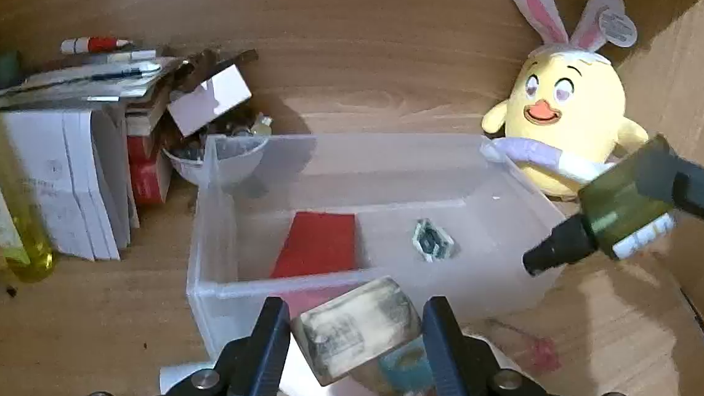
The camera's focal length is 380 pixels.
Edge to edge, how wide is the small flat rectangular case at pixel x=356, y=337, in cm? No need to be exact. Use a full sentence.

The true width of the small flat rectangular case at pixel x=356, y=337 is 2 centimeters.

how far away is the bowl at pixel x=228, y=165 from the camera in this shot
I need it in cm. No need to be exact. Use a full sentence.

From where the picture was taken, the bowl at pixel x=228, y=165 is about 31 centimeters away.

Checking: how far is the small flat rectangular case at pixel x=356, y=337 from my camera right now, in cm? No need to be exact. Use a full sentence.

The distance between the lens and the small flat rectangular case at pixel x=356, y=337 is 11 centimeters.

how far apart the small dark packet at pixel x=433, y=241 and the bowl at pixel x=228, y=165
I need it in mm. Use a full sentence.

The small dark packet at pixel x=433, y=241 and the bowl at pixel x=228, y=165 are 183 millimeters apart.

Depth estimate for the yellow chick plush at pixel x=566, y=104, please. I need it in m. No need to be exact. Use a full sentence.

Along the camera's viewing axis, the yellow chick plush at pixel x=566, y=104 is 0.34 meters out.

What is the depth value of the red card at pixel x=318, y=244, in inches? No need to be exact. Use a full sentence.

The camera is separated from the red card at pixel x=318, y=244 by 12 inches.

